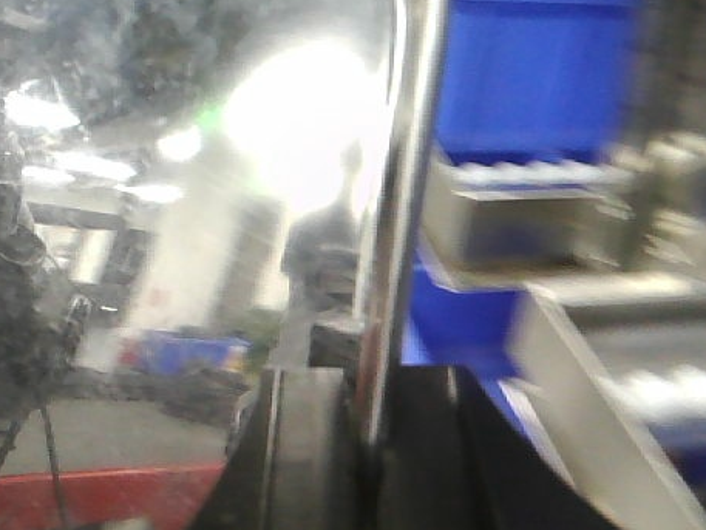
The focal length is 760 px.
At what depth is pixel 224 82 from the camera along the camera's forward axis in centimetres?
15.7

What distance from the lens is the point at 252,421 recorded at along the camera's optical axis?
0.103 metres

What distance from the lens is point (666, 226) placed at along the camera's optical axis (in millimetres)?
550

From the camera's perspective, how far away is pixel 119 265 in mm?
166

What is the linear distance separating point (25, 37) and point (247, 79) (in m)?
0.053

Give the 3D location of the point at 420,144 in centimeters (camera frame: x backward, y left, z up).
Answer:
(-13.1, -1.2, 2.1)

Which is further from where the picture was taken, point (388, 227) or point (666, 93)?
point (666, 93)

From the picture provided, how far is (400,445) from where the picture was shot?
0.336ft

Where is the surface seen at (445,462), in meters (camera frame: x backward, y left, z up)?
(-0.098, -0.012, -0.025)

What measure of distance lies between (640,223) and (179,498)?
1.554 feet

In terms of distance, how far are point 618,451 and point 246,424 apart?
1.106 feet

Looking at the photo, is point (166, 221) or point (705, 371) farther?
point (705, 371)

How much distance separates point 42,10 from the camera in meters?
0.164

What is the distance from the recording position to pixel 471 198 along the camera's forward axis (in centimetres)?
62.2

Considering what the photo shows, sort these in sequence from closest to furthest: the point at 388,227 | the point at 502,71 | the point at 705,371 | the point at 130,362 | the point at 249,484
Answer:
the point at 249,484 → the point at 388,227 → the point at 130,362 → the point at 705,371 → the point at 502,71

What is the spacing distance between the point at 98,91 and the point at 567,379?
0.353m

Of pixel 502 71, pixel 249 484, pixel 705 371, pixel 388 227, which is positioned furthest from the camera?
pixel 502 71

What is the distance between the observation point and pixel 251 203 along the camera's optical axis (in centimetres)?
15.4

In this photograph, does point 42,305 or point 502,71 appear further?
point 502,71

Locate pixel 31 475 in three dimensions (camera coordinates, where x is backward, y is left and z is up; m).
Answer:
(-0.153, 0.062, -0.041)

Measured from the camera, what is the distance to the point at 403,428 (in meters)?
0.105

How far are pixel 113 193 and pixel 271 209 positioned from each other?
3.9cm
